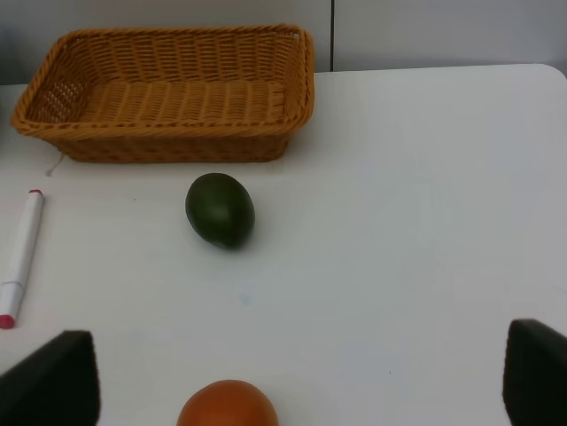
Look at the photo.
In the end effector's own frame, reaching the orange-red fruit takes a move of 0.037 metres left, 0.163 metres down and 0.166 metres forward.
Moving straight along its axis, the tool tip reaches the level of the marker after 0.341 metres.
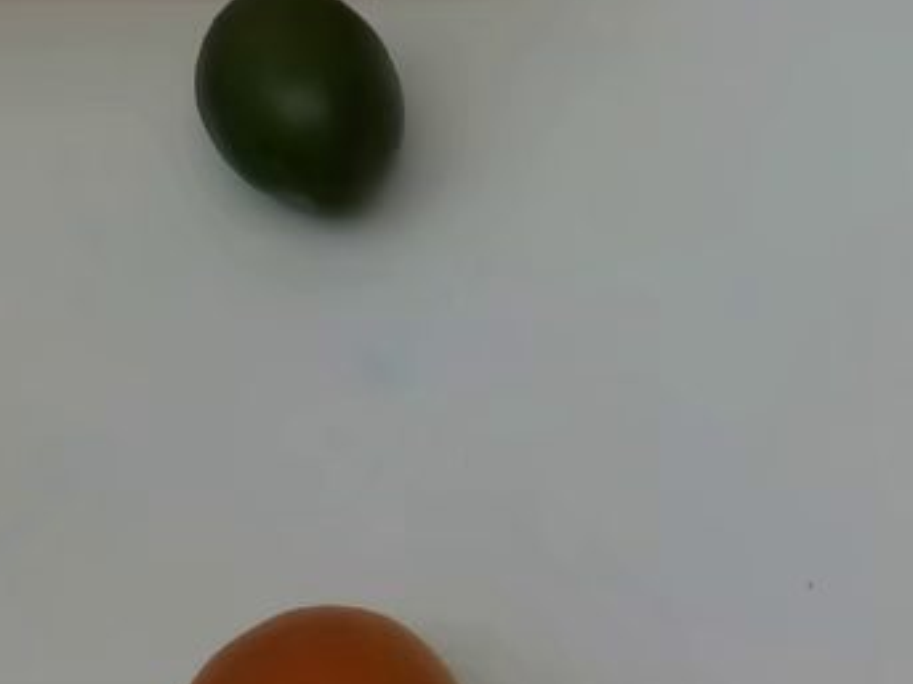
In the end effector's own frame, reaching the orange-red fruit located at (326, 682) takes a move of 0.037 metres left, 0.163 metres down and 0.167 metres forward.
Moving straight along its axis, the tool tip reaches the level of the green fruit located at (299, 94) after 0.327 metres.
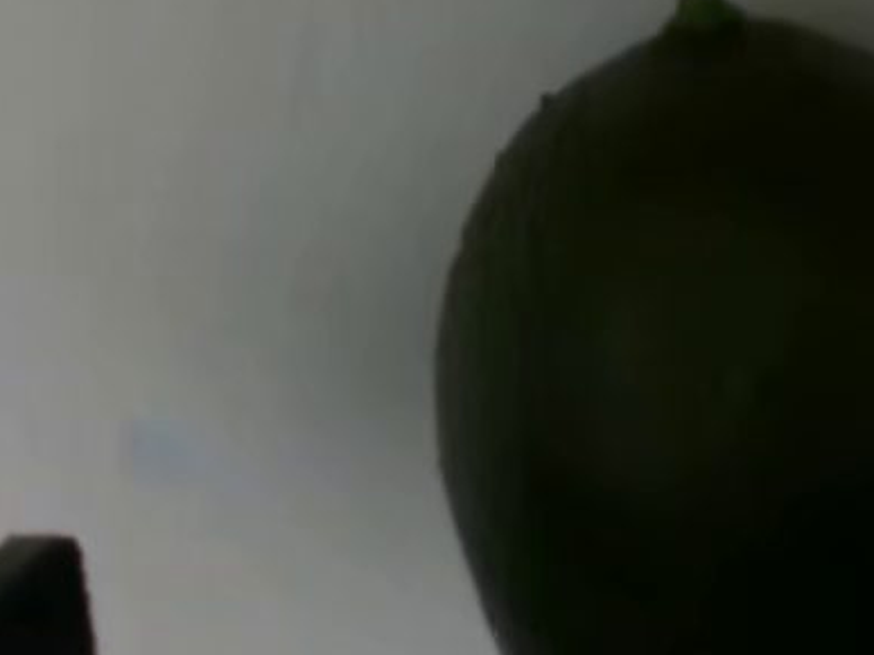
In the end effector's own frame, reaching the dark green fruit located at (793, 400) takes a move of 0.012 metres right, 0.026 metres up and 0.011 metres back.
